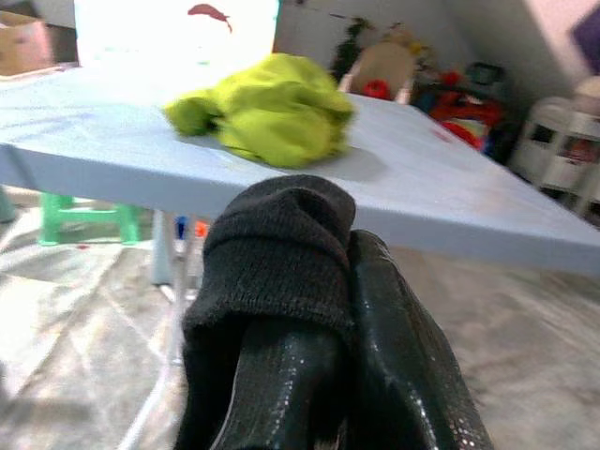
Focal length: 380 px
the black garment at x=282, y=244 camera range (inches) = 3
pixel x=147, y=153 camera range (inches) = 14
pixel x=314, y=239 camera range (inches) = 3
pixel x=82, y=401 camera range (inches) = 35
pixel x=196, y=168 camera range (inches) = 14
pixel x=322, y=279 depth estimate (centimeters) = 6
